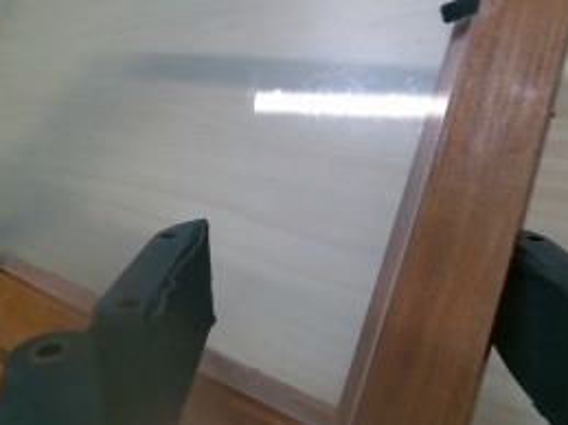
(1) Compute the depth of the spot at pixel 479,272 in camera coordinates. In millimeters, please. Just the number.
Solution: 76
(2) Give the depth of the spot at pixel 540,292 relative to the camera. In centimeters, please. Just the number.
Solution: 7.3
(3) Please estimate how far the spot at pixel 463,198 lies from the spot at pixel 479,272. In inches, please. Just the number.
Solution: 0.5
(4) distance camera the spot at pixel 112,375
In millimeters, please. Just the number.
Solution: 70
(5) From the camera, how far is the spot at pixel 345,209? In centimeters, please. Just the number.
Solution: 18.1
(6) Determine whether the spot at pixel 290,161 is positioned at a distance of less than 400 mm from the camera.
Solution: Yes.
